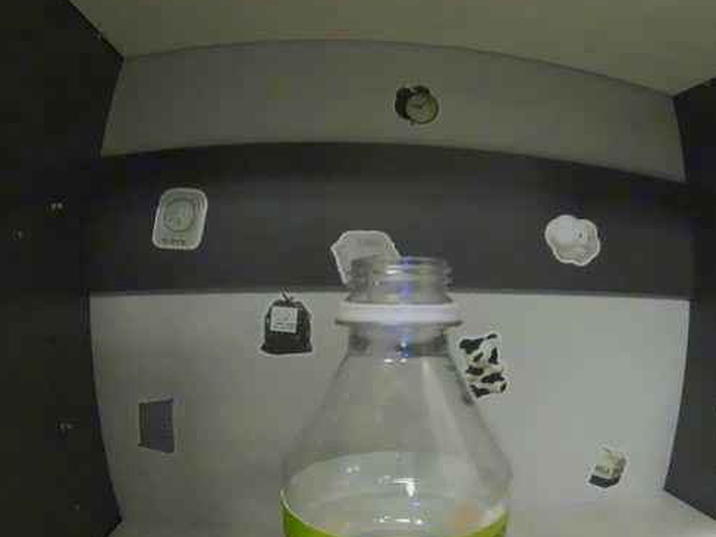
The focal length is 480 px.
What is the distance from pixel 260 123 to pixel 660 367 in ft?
1.270

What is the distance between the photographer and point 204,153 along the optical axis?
315 mm

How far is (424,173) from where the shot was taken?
0.325 m

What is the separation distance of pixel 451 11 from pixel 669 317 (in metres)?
0.328

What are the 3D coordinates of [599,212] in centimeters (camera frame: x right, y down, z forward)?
(18.8, -5.8, 33.7)

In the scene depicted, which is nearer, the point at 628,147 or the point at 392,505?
the point at 392,505

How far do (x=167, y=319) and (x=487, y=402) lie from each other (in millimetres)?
235

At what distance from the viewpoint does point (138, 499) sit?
288mm

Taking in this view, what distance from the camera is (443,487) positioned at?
0.087 metres

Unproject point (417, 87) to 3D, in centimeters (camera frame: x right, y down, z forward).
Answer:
(4.2, -16.0, 33.5)

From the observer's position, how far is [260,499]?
292 mm

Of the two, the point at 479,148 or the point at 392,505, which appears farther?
the point at 479,148

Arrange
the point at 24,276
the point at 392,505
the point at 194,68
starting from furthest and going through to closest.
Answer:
the point at 194,68 → the point at 24,276 → the point at 392,505

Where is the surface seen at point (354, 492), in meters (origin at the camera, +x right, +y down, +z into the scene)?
(-0.001, 0.053, 0.087)

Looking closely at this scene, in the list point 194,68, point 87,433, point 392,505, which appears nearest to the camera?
point 392,505

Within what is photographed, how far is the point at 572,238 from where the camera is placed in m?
0.332

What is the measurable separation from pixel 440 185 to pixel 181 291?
0.643 ft

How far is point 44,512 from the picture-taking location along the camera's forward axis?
0.644 ft

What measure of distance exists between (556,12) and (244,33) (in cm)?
22.9

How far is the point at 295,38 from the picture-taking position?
333 mm

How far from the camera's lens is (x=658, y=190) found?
346mm

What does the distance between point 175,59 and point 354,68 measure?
0.142m

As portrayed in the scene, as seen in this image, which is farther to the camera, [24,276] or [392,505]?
[24,276]
